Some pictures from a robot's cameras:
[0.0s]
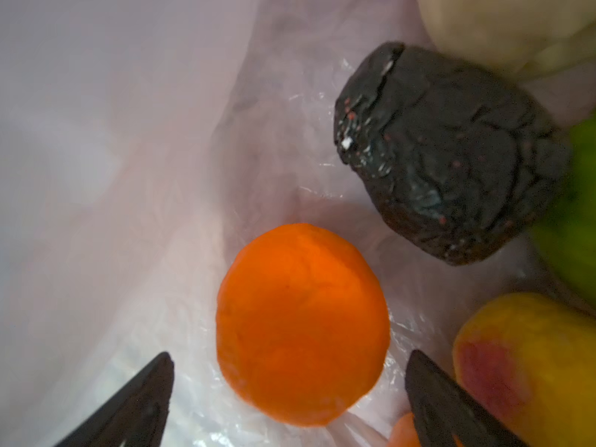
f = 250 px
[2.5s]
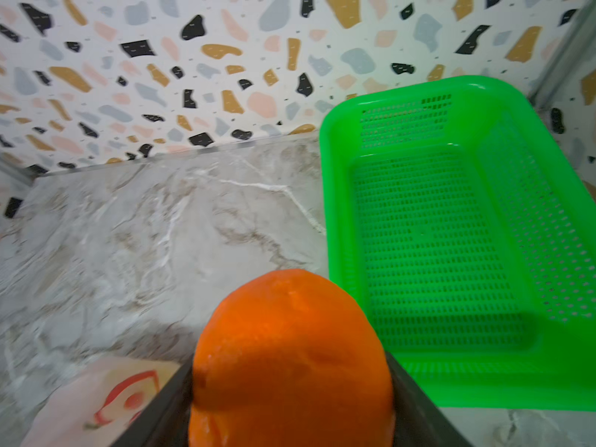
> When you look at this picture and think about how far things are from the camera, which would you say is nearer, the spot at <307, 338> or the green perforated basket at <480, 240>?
the spot at <307, 338>
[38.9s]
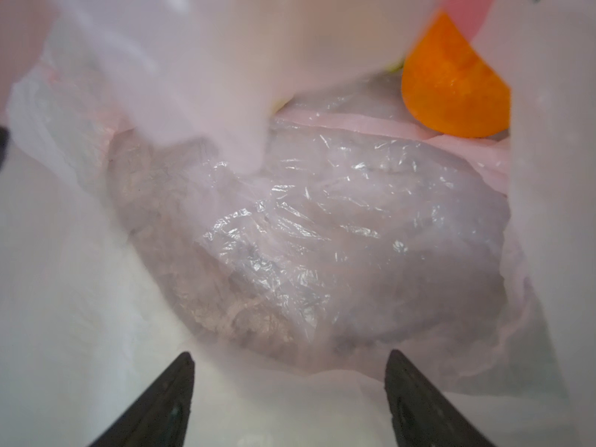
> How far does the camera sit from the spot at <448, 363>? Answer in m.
roughly 0.135 metres
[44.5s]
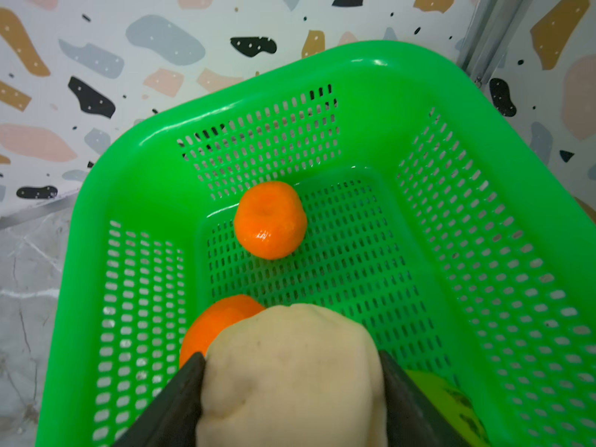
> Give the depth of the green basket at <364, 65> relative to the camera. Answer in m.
roughly 0.180 metres
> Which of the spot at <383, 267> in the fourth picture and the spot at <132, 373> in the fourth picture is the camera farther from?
the spot at <383, 267> in the fourth picture
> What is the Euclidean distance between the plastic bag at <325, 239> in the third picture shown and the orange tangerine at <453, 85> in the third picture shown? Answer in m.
roughly 0.094 metres
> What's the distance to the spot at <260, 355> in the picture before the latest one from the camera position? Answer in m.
roughly 0.154 metres
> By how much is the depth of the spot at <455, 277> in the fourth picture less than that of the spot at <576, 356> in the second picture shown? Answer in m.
0.073 metres
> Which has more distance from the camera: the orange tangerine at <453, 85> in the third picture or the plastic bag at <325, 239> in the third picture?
the plastic bag
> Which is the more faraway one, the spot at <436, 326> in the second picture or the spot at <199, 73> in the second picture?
the spot at <199, 73> in the second picture
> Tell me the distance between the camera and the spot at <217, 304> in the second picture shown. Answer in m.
roughly 0.391 metres
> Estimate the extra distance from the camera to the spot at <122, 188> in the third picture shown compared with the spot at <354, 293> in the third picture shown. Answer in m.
roughly 0.038 metres
